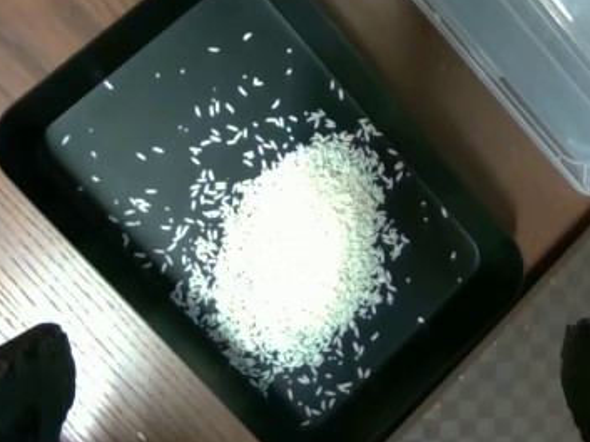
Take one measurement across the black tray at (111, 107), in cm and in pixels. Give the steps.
True size ≈ 29.1 cm
Opposite edges: (107, 29), (439, 381)
Size in the image = √((439 − 107)² + (381 − 29)²) = 484 px
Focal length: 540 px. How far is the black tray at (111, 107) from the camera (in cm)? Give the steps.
Distance = focal length × true size ÷ size in the image = 540 × 29.1 ÷ 484 = 32.5 cm
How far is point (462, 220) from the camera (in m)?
0.356
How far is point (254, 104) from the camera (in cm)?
33.9
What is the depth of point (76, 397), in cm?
32.2
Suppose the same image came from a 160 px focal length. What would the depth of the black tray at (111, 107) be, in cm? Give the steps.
Distance = focal length × true size ÷ size in the image = 160 × 29.1 ÷ 484 = 9.6 cm
